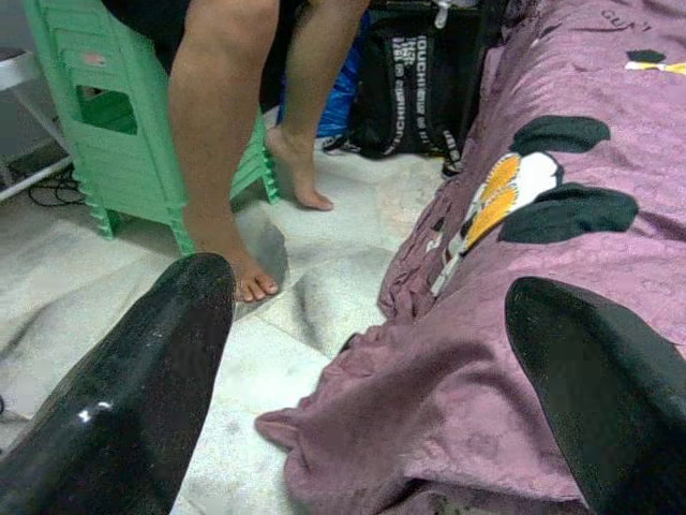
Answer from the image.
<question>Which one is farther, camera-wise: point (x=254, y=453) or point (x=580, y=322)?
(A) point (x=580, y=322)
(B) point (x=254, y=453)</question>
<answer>(B)</answer>
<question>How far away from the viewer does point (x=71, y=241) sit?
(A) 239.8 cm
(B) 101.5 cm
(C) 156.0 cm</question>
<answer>(B)</answer>
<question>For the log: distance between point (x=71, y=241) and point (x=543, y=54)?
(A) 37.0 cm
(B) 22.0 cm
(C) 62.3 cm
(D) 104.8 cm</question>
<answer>(D)</answer>
